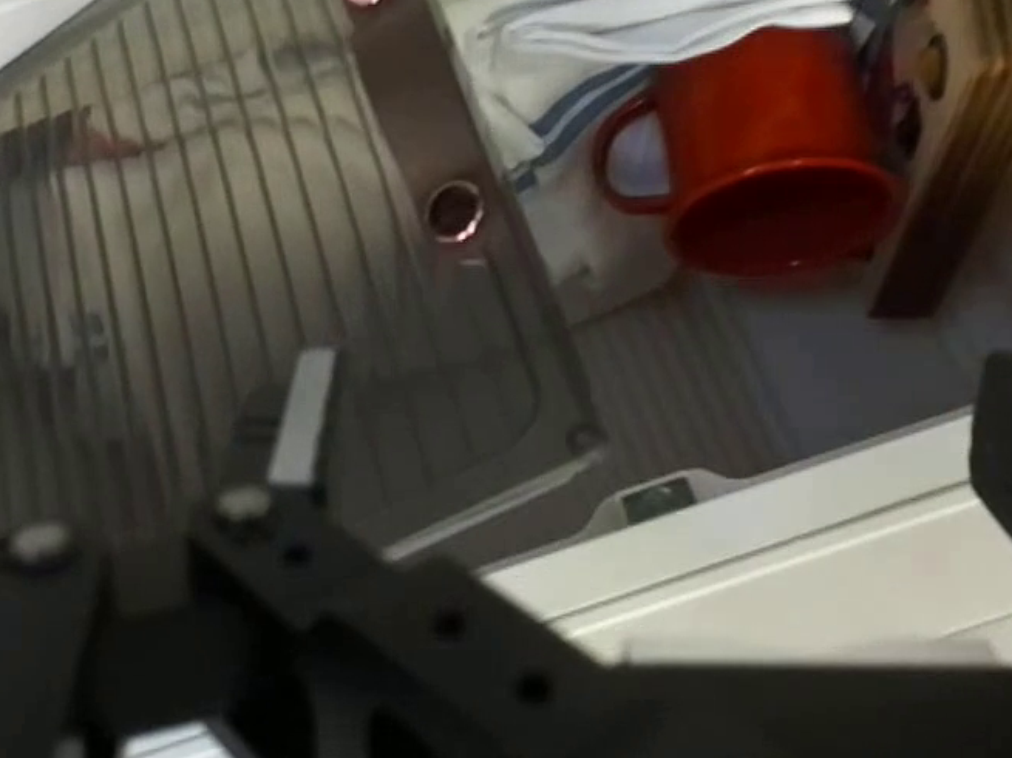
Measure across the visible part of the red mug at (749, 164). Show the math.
Real span ≈ 11.2 cm
Endpoints: (622, 210), (867, 122)
Span in the image = √((867 − 622)² + (210 − 122)²) = 260 px
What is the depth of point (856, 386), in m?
0.584
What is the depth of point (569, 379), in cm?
28.8
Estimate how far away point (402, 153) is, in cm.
30.9
